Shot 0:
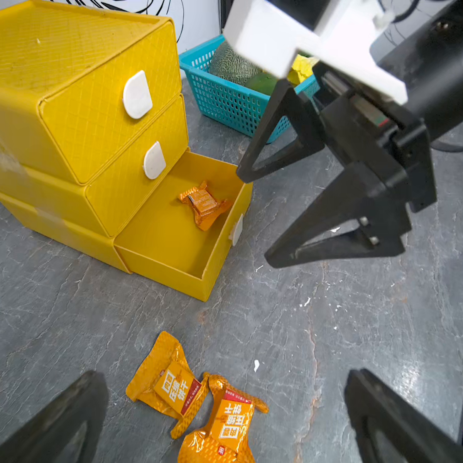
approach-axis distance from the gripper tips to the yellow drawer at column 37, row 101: 5 inches.
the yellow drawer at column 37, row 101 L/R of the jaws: Left.
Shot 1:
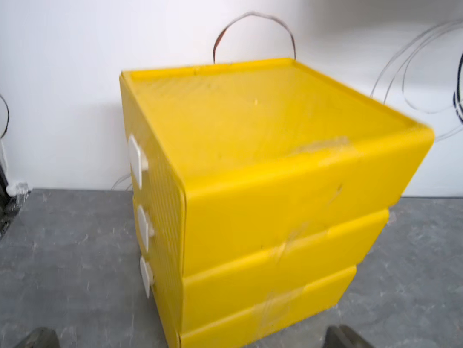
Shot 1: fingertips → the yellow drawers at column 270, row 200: 4 inches.
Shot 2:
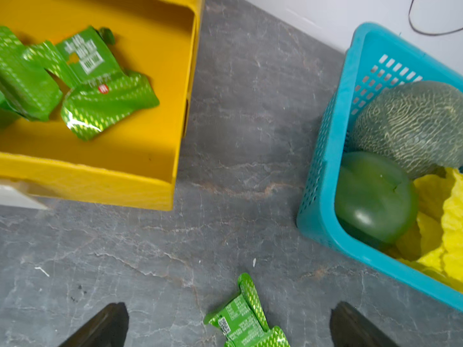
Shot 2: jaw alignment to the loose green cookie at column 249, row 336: Right: 1 inch; down: 5 inches.
